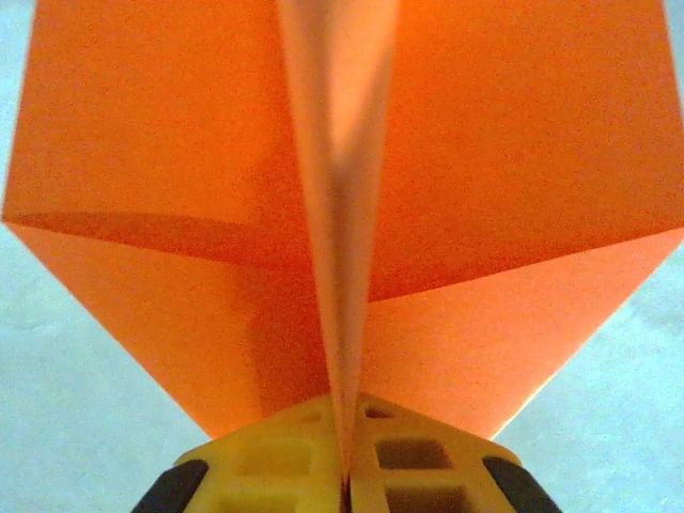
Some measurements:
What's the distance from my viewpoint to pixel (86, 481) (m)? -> It's roughly 0.165 m from the lens.
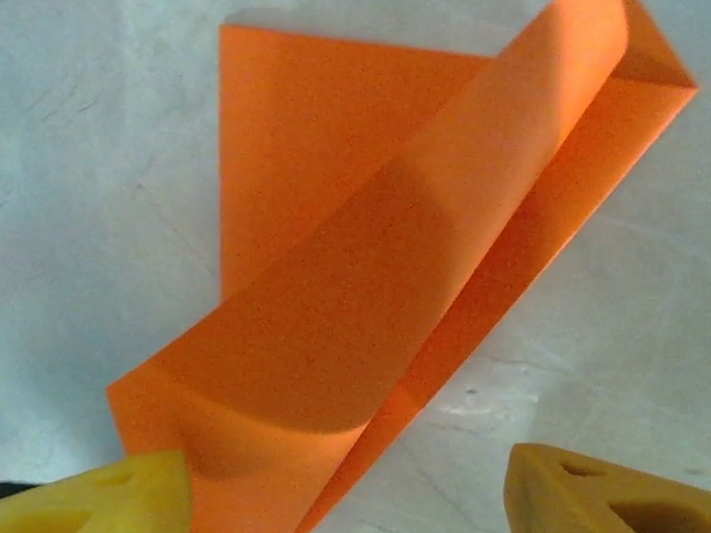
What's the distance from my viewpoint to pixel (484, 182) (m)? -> It's roughly 0.070 m from the lens.
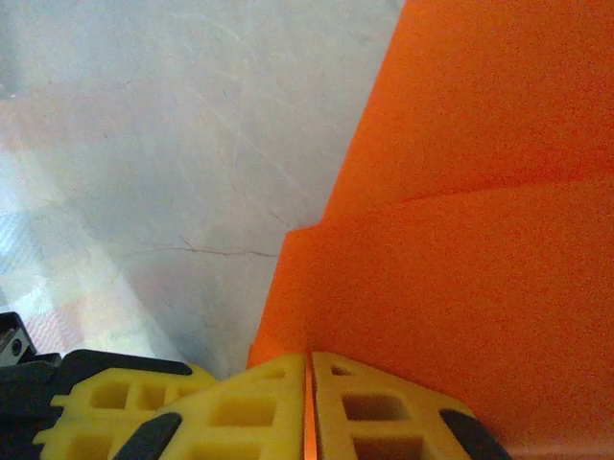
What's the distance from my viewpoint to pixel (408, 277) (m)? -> It's roughly 0.065 m from the lens.
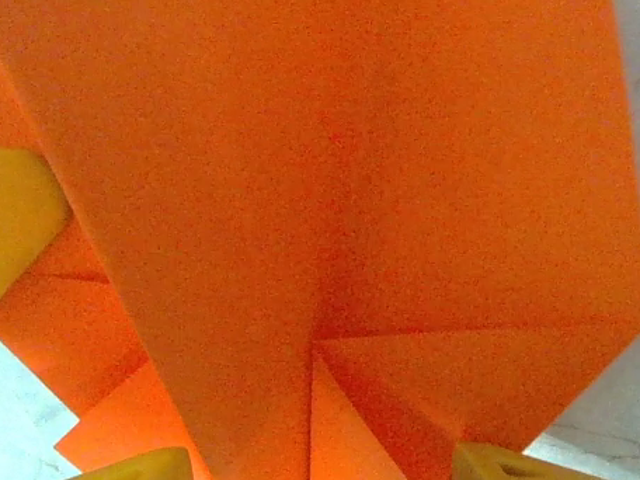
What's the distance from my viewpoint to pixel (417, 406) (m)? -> It's roughly 0.094 m from the lens.
